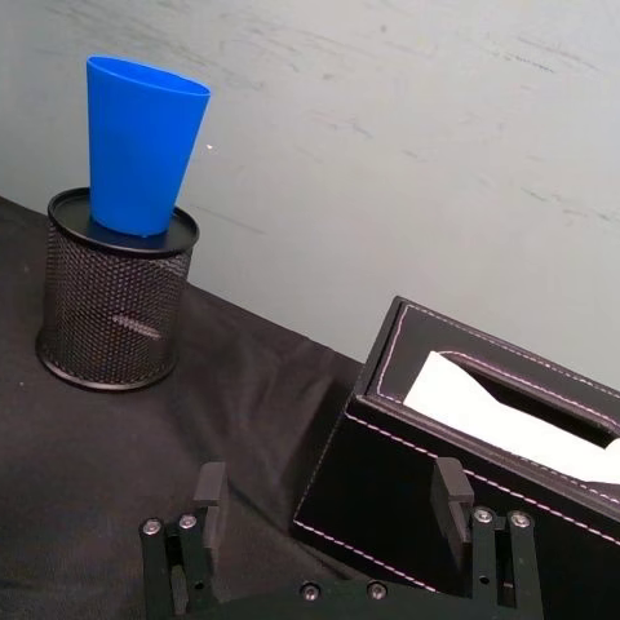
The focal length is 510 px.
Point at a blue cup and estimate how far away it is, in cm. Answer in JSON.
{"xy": [145, 109], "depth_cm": 24.0}
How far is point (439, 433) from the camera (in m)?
0.21
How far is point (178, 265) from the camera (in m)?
0.29
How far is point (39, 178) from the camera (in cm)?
82.3
